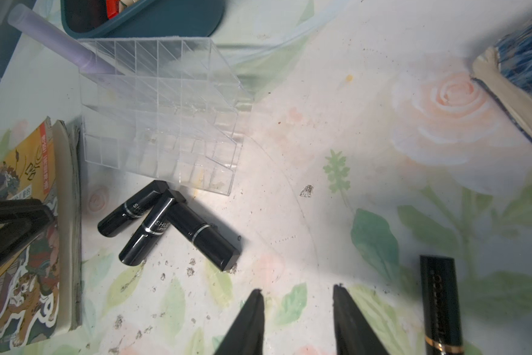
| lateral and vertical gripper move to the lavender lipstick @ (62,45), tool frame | 17.5 cm left and 10.4 cm up |
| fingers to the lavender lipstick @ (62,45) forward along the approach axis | 11.6 cm |
